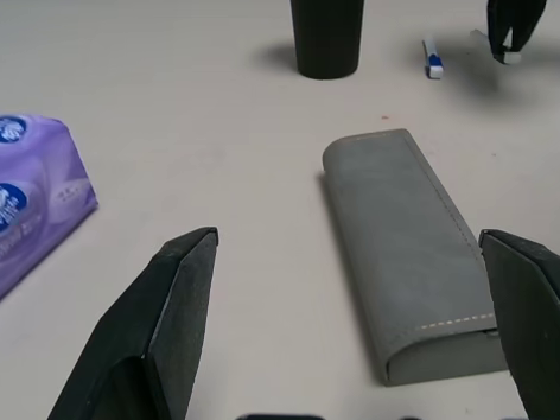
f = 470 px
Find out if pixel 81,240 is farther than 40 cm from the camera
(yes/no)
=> no
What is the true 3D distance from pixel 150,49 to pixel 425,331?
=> ~47 cm
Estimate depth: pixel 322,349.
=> ~20 cm
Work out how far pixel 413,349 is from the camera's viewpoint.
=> ~17 cm
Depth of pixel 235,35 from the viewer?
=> ~55 cm
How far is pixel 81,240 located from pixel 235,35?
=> ~36 cm
